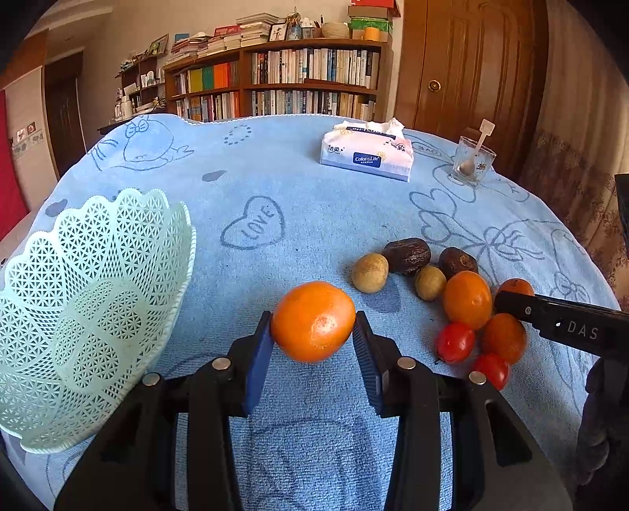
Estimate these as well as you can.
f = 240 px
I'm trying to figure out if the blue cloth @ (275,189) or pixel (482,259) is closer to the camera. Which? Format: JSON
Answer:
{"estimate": "pixel (482,259)"}
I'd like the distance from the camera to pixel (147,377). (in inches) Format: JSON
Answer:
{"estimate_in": 2.4}
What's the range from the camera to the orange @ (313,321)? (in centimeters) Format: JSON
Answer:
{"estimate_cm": 10.0}
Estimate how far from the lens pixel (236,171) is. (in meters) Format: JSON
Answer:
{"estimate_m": 0.295}
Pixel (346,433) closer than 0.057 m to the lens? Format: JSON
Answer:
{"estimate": false}
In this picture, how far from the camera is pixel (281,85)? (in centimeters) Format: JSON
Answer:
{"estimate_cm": 110.9}
